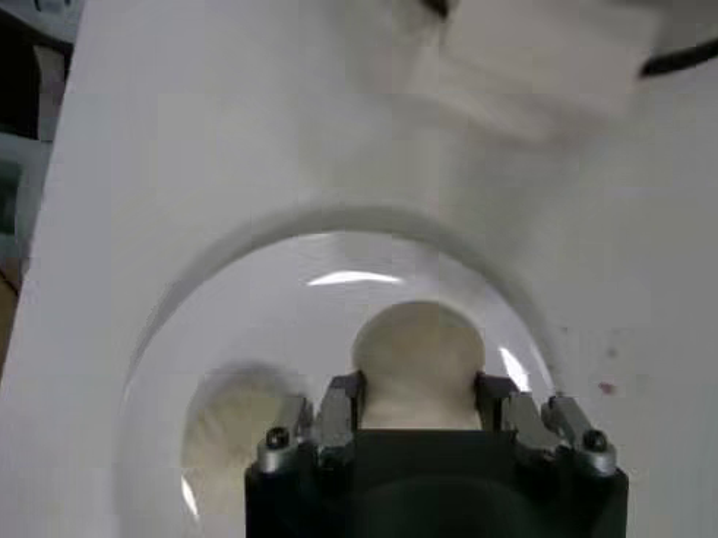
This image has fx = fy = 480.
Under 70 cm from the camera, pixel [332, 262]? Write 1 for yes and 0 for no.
1
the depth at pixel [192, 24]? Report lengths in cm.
36.8 cm.
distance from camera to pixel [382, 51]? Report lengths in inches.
14.7 in.
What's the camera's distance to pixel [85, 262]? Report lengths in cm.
35.8 cm.
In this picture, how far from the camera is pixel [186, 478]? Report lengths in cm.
34.5 cm.
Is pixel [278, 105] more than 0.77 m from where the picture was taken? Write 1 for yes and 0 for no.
0
